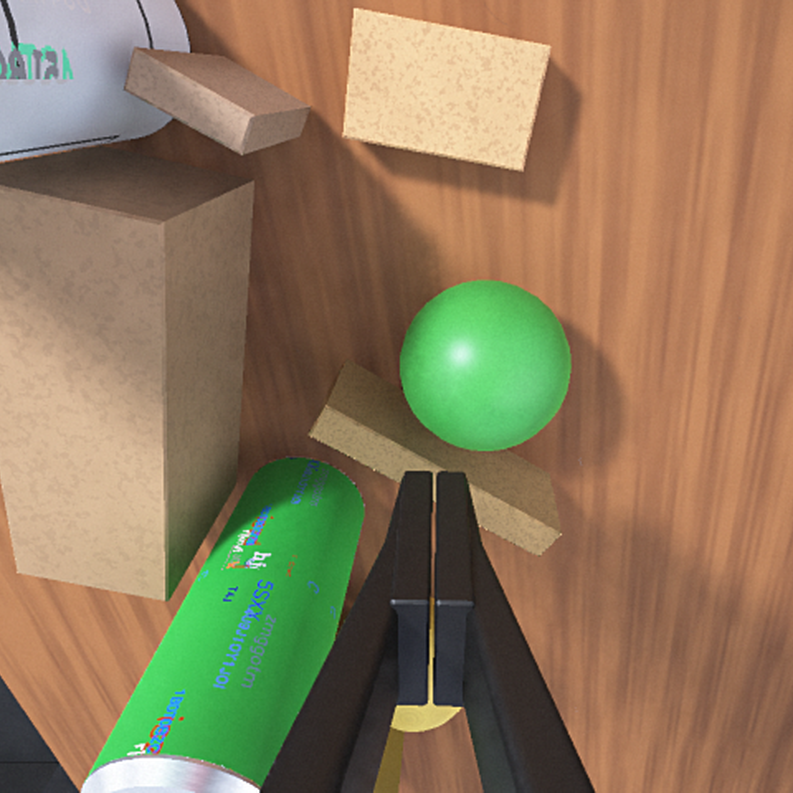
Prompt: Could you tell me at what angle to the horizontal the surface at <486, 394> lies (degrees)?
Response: 9 degrees

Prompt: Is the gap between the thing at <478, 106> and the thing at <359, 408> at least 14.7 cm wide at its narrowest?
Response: No

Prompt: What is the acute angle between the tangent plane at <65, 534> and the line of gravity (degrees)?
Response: 90 degrees

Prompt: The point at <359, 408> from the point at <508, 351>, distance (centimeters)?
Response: 6.2 cm

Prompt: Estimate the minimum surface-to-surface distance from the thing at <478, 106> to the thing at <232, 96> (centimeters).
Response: 1.4 cm

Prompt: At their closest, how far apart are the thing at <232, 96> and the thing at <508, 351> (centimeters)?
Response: 6.4 cm

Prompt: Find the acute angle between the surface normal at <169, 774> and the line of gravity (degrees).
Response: 45 degrees

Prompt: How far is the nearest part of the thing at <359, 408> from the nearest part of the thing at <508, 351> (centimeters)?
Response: 0.9 cm

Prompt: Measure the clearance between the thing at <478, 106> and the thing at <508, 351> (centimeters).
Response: 3.3 cm

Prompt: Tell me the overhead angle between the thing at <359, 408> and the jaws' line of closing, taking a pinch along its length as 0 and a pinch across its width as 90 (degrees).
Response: 31 degrees

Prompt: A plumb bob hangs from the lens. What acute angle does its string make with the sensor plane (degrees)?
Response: 61 degrees

